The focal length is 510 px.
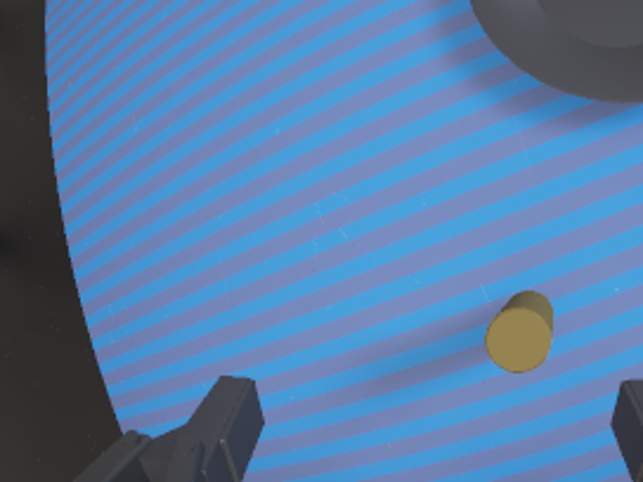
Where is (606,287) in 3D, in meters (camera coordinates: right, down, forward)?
(0.141, 0.024, 0.226)

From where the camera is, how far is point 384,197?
0.918 ft

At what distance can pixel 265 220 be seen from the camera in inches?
12.37

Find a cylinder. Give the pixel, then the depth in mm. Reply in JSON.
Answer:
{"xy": [521, 334], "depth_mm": 181}

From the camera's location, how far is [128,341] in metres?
0.373

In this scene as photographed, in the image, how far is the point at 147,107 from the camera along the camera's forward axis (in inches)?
14.35

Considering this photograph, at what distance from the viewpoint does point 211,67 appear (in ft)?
1.106

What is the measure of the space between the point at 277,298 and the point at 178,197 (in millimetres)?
104

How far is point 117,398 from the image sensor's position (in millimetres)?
383

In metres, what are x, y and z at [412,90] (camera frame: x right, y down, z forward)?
(0.049, -0.084, 0.273)

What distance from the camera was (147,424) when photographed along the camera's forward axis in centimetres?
36.8

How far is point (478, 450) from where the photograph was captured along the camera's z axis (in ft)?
0.840
